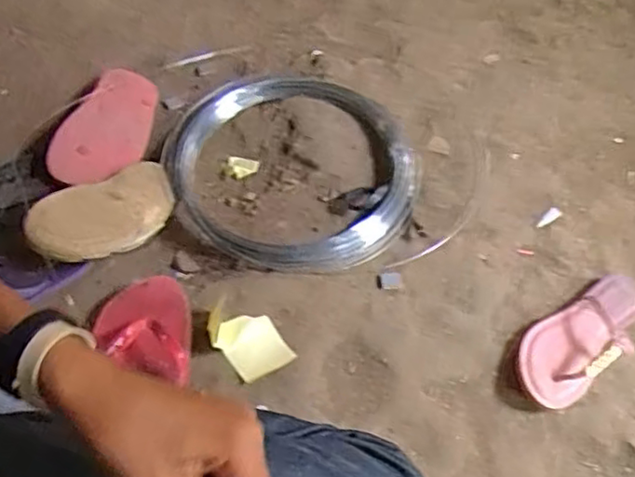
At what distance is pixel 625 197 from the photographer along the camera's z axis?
0.94m

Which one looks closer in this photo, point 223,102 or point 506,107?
point 223,102

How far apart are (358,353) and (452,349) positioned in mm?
114

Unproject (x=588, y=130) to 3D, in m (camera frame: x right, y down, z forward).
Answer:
(0.421, -0.167, 1.007)

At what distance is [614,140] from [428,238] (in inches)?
14.80

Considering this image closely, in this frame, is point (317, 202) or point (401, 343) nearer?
point (401, 343)

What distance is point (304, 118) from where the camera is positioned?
97.8cm

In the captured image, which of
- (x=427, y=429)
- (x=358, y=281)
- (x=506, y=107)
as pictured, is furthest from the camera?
(x=506, y=107)

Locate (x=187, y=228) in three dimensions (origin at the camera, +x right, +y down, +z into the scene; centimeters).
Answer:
(-17.6, -1.3, 88.1)

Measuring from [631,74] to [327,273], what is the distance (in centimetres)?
66.4

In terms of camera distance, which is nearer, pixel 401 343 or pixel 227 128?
pixel 401 343

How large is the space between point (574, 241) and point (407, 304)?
26.1cm

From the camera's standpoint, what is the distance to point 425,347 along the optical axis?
0.78 metres

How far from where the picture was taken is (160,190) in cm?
88.8

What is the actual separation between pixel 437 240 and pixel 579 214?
0.728 ft

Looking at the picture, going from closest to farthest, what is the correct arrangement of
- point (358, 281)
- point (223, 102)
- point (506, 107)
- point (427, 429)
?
point (427, 429)
point (358, 281)
point (223, 102)
point (506, 107)

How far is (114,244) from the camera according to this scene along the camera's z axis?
0.79 m

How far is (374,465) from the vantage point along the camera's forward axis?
543 mm

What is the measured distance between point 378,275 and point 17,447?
1.591 ft

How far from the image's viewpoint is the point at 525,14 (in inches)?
44.58

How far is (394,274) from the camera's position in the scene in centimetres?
83.0

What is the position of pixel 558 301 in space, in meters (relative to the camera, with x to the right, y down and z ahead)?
(0.305, 0.080, 0.823)

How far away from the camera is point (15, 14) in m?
1.10
